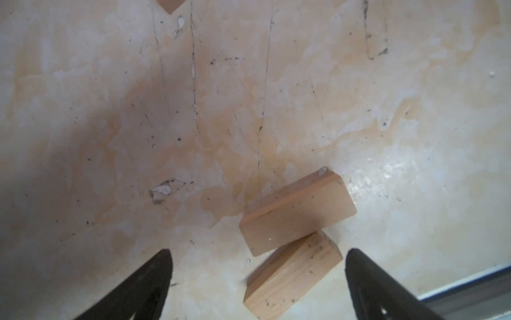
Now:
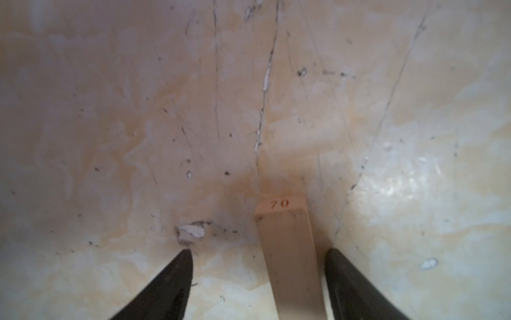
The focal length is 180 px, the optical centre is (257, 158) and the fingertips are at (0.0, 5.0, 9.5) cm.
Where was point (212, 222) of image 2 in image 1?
[175, 179]
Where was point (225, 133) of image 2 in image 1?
[173, 111]
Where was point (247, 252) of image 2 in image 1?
[203, 196]
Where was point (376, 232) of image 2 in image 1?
[283, 157]
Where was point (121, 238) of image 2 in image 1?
[110, 211]
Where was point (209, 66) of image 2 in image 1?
[157, 70]
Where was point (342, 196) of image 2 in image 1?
[255, 137]
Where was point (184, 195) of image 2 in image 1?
[152, 163]
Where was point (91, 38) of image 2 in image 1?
[81, 68]
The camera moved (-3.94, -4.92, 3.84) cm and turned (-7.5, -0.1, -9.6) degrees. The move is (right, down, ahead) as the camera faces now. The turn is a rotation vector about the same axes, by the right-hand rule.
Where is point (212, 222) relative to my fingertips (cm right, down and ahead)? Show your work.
Same point in image 1: (175, 179)
Lens distortion: small
Without the rotation = (175, 179) rotated by (7.5, 0.1, 9.6) degrees = (175, 142)
Parallax in y = 142 − 222 = -80 px
Pixels from centre = 142 − 158 = -16 px
Depth = (focal length × move down − pixels from centre × move ahead) / parallax = (180 × (-4.92) − (-16) × 3.84) / (-80) = (-885.6 − (-61.44)) / (-80) = -824.16 / (-80) = 10.3 cm
Right of the camera ≈ -2.6 cm
Down from the camera ≈ 3.4 cm
From the fingertips = (right, down, depth) − fingertips = (-2.6, 3.4, 10.3) − (0.0, 5.0, 9.5) = (-2.6, -1.6, 0.8) cm
Between the fingers? maybe
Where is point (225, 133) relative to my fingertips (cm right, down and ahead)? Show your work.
Same point in image 1: (173, 111)
Lens distortion: small
Without the rotation = (173, 111) rotated by (7.5, 0.1, 9.6) degrees = (181, 71)
Parallax in y = 71 − 133 = -62 px
Pixels from centre = 71 − 158 = -87 px
Depth = (focal length × move down − pixels from centre × move ahead) / parallax = (180 × (-4.92) − (-87) × 3.84) / (-62) = (-885.6 − (-334.08)) / (-62) = -551.52 / (-62) = 8.9 cm
Right of the camera = (x − centre x) × depth / focal length = (225 − 257) × 8.9 / 180 = -1.6 cm
Down from the camera = (y − centre y) × depth / focal length = (133 − 158) × 8.9 / 180 = -1.2 cm
From the fingertips = (right, down, depth) − fingertips = (-1.6, -1.2, 8.9) − (0.0, 5.0, 9.5) = (-1.6, -6.2, -0.6) cm
Between the fingers? no
